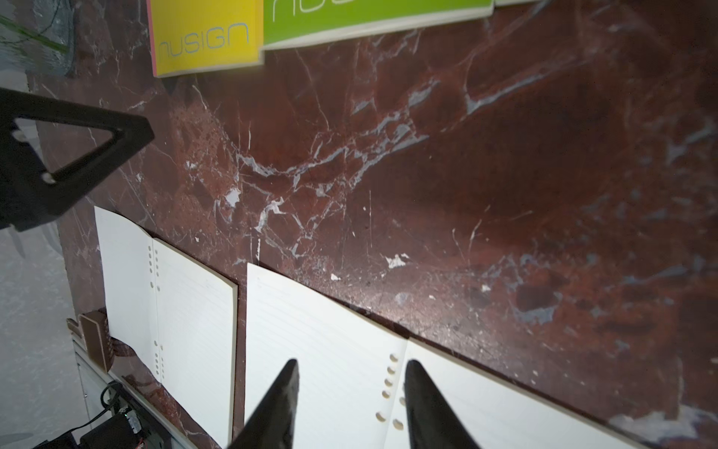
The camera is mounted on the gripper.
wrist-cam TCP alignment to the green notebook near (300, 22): Left by 0.033m, then up by 0.122m
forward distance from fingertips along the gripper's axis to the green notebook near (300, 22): 0.127m
